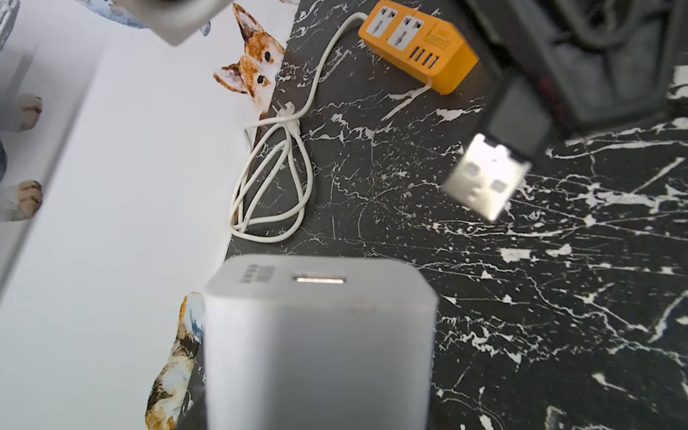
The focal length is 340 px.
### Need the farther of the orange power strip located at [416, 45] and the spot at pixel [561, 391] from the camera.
orange power strip located at [416, 45]

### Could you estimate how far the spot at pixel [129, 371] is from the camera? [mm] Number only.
458

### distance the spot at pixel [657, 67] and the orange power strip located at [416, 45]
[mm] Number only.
318

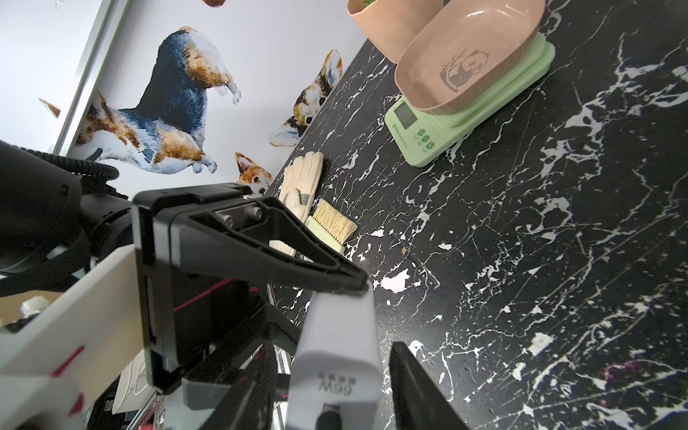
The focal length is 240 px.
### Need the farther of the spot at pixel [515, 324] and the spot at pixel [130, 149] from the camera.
spot at pixel [130, 149]

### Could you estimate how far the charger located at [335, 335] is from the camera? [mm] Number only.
78

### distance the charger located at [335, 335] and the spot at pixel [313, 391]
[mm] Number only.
16

